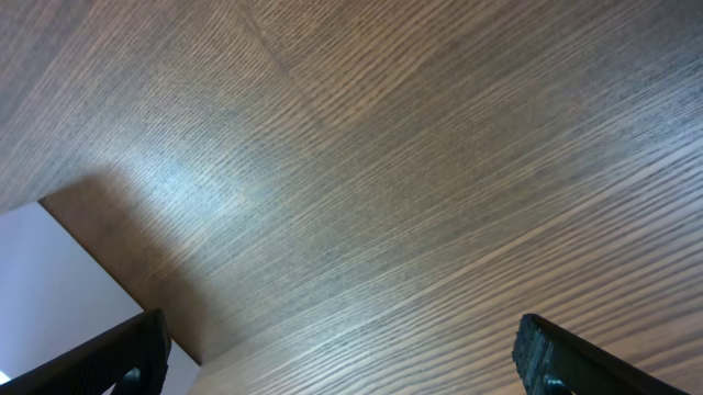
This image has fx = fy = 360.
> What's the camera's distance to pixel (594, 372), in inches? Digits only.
2.6
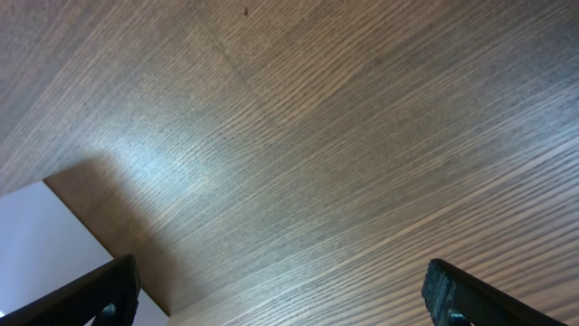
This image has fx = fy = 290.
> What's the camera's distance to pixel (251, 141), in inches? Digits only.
9.1
